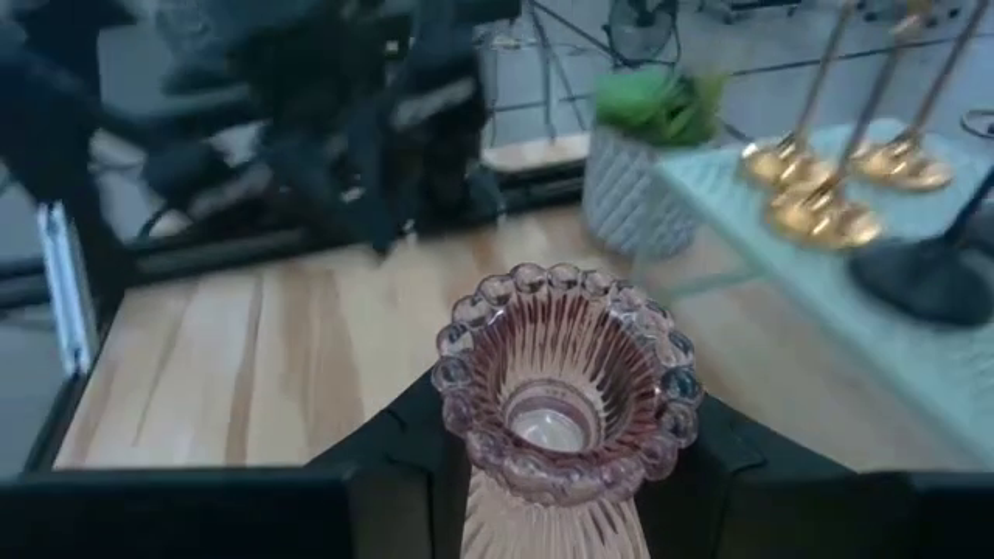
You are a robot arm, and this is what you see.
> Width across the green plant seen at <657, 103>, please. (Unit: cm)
roughly 11.7 cm
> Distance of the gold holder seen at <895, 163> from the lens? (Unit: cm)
Approximately 35.3 cm.
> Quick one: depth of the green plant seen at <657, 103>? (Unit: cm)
It's roughly 47.0 cm from the lens.
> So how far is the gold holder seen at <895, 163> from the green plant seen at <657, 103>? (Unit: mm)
Around 195 mm.
